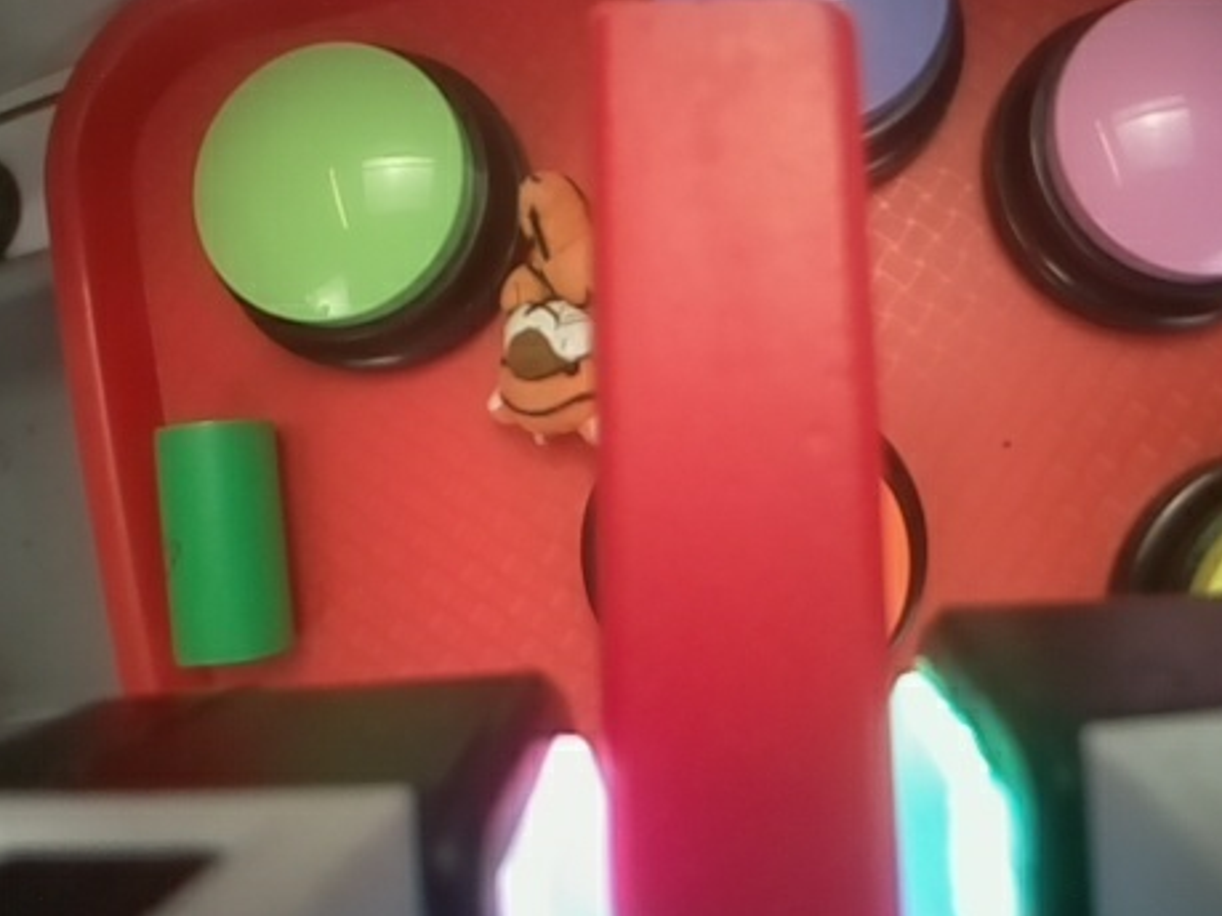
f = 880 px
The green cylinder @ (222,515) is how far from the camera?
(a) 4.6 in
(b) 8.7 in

b

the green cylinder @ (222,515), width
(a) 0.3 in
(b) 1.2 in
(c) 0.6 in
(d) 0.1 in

b

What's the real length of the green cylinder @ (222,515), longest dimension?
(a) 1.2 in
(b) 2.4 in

b

